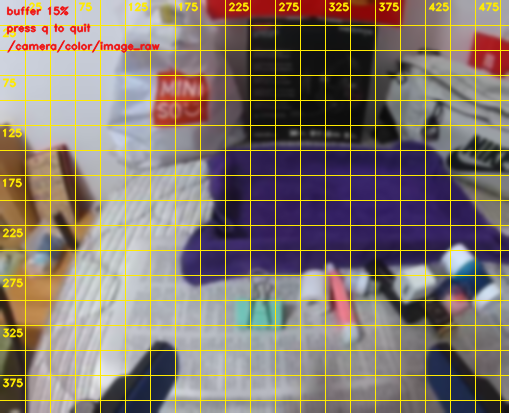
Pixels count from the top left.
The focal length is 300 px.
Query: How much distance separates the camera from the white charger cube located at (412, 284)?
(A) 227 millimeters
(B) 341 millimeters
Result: (A) 227 millimeters
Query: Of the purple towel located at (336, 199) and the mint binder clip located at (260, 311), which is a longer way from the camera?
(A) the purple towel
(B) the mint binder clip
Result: (A) the purple towel
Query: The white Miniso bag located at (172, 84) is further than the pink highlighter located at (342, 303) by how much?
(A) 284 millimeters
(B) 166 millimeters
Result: (B) 166 millimeters
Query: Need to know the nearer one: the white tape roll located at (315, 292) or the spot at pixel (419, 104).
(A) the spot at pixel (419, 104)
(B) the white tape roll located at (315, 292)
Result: (B) the white tape roll located at (315, 292)
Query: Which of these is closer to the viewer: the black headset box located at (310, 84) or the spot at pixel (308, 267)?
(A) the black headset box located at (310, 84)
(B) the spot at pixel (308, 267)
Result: (B) the spot at pixel (308, 267)
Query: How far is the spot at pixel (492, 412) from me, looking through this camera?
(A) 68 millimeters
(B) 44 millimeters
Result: (B) 44 millimeters
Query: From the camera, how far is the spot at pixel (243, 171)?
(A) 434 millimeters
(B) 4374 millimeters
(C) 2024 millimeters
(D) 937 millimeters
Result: (A) 434 millimeters
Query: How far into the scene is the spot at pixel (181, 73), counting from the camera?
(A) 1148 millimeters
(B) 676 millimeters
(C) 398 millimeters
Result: (C) 398 millimeters
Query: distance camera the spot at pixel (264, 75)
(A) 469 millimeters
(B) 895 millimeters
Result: (A) 469 millimeters
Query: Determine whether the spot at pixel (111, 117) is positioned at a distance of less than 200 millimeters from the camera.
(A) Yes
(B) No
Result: (B) No
